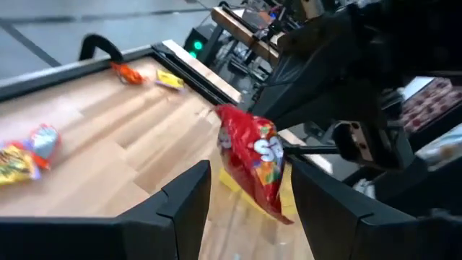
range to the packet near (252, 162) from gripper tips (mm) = 5
